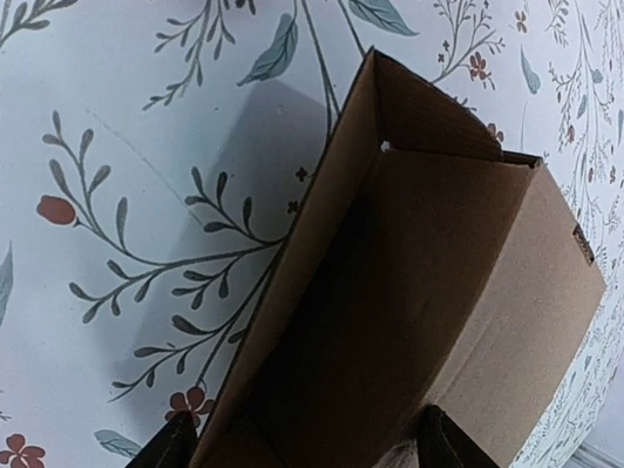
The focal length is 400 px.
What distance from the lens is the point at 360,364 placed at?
10.2 cm

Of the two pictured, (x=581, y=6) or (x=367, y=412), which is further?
(x=581, y=6)

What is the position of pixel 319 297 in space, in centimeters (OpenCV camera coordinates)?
(0.2, 2.0, 12.3)

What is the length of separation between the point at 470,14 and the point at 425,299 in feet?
0.418

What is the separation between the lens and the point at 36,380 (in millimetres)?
94

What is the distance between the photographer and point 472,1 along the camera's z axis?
0.144 meters

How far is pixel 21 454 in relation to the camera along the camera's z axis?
9.4 centimetres

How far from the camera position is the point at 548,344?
11.3 centimetres

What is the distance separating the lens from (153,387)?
114 mm

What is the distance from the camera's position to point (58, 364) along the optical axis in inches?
3.82

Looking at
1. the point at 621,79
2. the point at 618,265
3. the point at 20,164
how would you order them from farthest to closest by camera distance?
the point at 618,265
the point at 621,79
the point at 20,164

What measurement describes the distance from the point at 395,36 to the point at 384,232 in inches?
2.82

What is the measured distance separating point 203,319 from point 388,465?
2.70 inches

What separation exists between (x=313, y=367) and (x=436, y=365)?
0.129ft

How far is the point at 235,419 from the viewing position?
0.360 ft

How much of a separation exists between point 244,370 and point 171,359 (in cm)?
3.7

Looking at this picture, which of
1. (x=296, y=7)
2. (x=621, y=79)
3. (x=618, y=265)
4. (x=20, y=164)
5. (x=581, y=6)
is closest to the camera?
(x=20, y=164)

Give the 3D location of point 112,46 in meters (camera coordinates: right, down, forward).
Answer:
(-0.051, -0.048, 0.086)

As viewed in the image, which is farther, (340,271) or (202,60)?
(340,271)

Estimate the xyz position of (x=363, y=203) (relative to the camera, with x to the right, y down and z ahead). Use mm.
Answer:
(16, -10, 125)

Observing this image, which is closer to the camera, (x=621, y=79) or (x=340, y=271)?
(x=340, y=271)

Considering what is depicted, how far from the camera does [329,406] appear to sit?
102 mm
